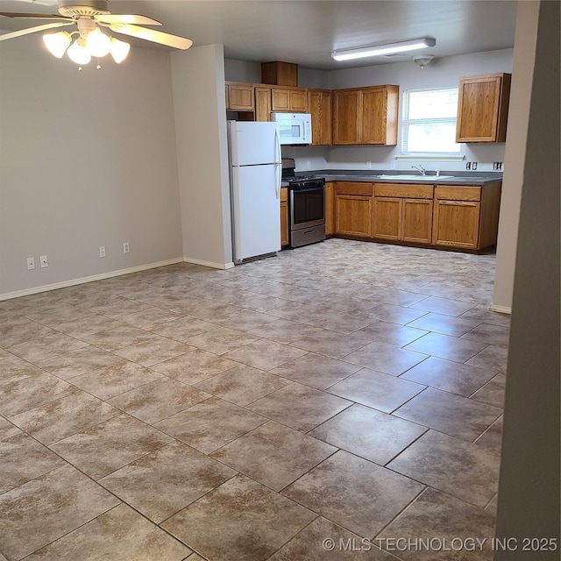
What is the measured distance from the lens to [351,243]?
765 cm

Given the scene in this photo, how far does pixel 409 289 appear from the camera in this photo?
17.1 feet

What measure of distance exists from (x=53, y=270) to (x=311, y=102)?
14.1 feet

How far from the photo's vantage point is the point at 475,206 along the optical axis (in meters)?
6.50

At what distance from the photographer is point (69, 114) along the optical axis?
5312mm

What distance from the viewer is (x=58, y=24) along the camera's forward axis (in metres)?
3.03

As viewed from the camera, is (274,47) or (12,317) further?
(274,47)

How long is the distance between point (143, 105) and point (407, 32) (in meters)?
2.92

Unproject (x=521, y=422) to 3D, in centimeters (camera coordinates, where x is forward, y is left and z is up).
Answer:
(71, -33, -19)

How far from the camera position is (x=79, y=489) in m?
2.23

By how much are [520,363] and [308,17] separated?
4.41 meters

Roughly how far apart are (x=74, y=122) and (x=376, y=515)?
15.9 feet

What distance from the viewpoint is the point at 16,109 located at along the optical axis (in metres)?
4.90

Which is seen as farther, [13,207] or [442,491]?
[13,207]

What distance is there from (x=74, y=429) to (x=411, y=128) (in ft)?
21.3

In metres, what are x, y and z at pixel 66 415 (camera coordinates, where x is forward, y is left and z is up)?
(2.87, 1.16, -0.74)

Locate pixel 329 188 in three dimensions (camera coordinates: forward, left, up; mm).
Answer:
(7754, -714, 1358)

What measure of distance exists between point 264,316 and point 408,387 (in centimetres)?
169

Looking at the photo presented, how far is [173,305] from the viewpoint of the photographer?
4867 mm

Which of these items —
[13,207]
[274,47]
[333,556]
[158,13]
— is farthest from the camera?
[274,47]

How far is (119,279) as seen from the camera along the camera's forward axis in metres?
5.88

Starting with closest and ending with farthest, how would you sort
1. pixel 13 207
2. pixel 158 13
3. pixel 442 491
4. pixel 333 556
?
pixel 333 556, pixel 442 491, pixel 158 13, pixel 13 207

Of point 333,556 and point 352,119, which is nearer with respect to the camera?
point 333,556
